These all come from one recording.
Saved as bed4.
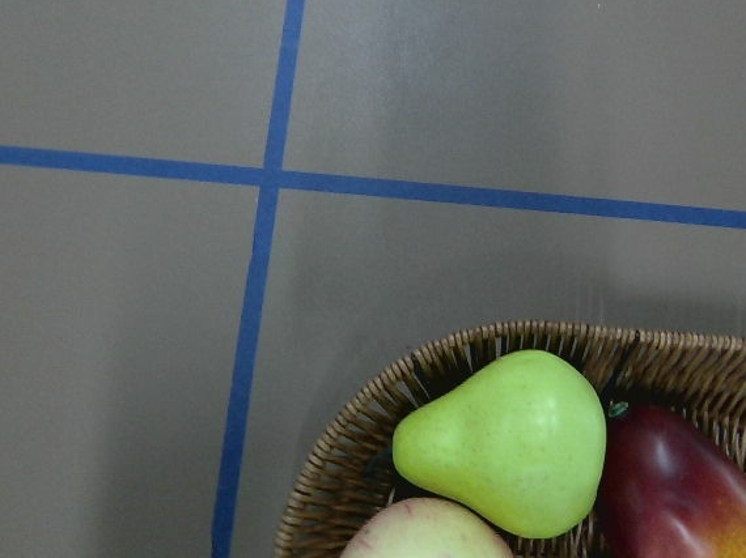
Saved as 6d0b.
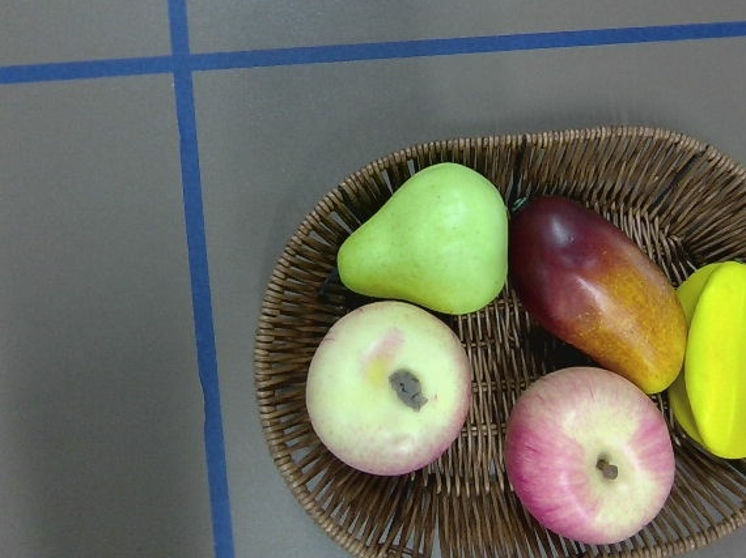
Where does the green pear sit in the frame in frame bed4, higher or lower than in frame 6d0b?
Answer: Lower
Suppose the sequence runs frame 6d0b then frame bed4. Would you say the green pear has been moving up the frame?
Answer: No
